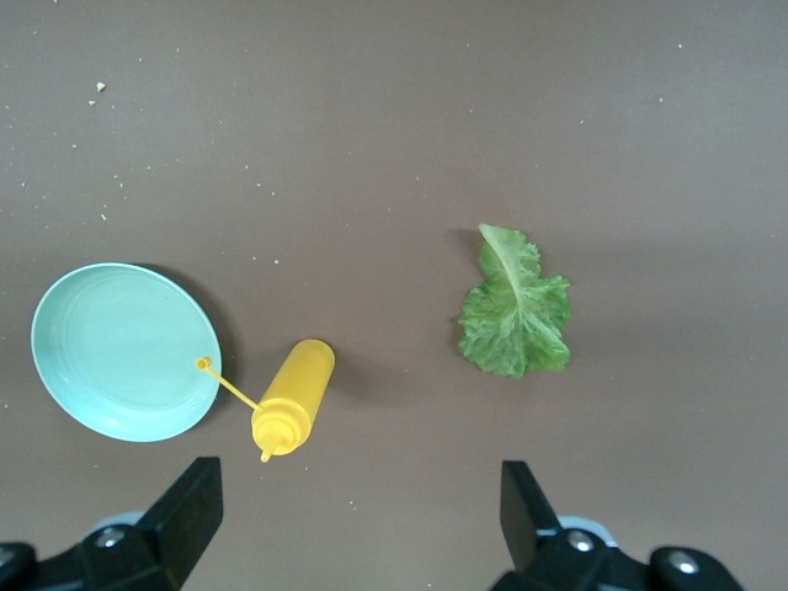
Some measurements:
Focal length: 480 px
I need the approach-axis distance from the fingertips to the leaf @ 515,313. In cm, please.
Around 30.8cm forward.
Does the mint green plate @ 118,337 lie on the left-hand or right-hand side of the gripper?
Left, as far as I can tell.
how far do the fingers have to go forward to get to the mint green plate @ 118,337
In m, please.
Something like 0.346m.
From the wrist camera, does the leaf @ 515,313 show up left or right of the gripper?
From what I can see, right.
